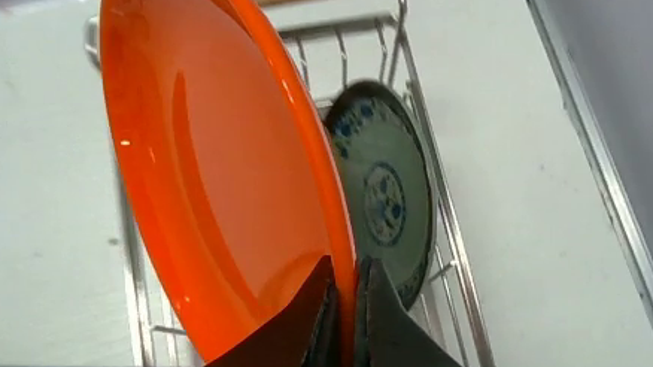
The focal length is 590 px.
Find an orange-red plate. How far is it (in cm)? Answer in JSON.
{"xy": [225, 164], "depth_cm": 19.7}
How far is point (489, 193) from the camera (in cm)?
47.8
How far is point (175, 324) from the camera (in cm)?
43.4
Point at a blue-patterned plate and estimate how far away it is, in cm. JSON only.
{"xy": [374, 139], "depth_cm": 37.5}
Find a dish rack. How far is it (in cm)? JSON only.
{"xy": [333, 48], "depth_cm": 50.1}
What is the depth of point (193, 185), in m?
0.22
